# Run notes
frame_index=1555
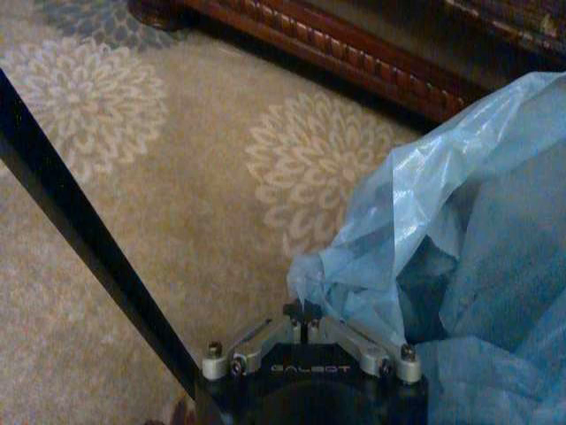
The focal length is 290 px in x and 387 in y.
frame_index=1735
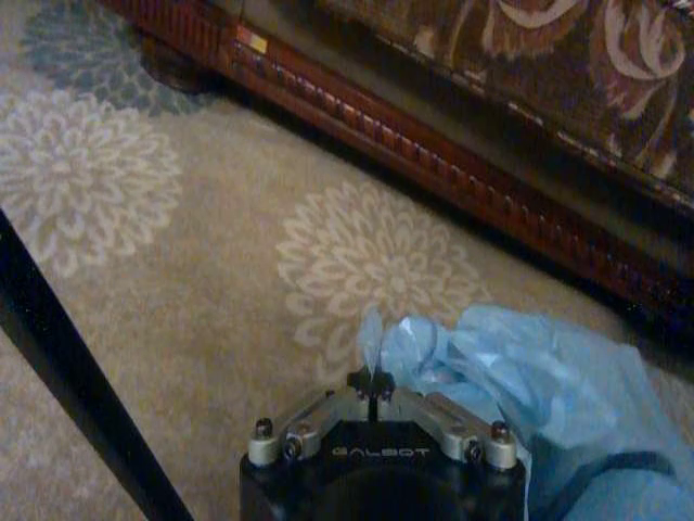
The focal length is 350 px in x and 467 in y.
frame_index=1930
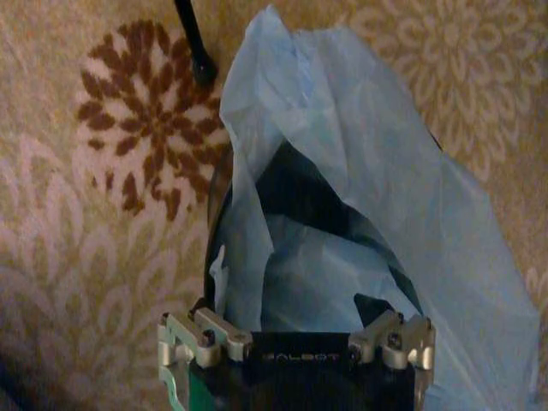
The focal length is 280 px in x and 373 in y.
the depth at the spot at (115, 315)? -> 0.427 m
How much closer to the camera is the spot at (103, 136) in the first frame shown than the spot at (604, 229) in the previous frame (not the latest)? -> 0.197 m
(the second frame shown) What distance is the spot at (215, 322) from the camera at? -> 0.488 m
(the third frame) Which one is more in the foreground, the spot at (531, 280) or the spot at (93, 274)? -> the spot at (93, 274)
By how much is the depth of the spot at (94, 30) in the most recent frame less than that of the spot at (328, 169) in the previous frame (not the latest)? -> 0.399 m
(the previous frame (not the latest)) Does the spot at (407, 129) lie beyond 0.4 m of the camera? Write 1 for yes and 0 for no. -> 1
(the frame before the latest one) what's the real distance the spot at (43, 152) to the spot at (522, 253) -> 0.961 m
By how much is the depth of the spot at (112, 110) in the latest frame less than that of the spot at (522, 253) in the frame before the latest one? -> 0.481 m
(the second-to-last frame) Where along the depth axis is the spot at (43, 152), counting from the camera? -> 0.534 m
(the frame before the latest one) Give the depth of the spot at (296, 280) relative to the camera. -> 0.582 m
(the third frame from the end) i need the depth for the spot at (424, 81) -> 0.651 m
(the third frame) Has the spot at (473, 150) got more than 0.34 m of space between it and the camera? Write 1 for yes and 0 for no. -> 1
